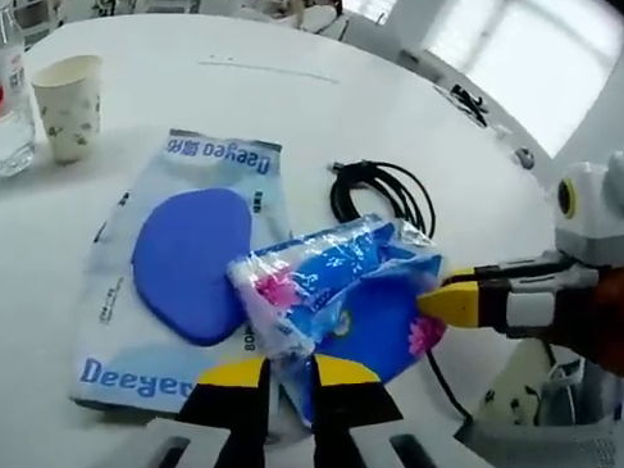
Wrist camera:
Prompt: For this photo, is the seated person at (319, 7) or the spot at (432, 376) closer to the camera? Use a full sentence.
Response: Looking at the seated person at (319, 7) and the spot at (432, 376), the camera sits closer to the spot at (432, 376).

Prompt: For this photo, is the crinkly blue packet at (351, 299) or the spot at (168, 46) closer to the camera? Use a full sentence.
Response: Looking at the crinkly blue packet at (351, 299) and the spot at (168, 46), the camera sits closer to the crinkly blue packet at (351, 299).

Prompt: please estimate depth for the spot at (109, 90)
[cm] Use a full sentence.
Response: The spot at (109, 90) sits 24.0 centimetres from the camera.

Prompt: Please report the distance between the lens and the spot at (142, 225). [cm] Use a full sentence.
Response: From the viewpoint of this photo, the spot at (142, 225) is 15.3 centimetres away.

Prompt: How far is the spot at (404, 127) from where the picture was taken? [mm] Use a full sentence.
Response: The camera is separated from the spot at (404, 127) by 484 millimetres.

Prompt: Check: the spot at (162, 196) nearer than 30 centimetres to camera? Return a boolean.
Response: true

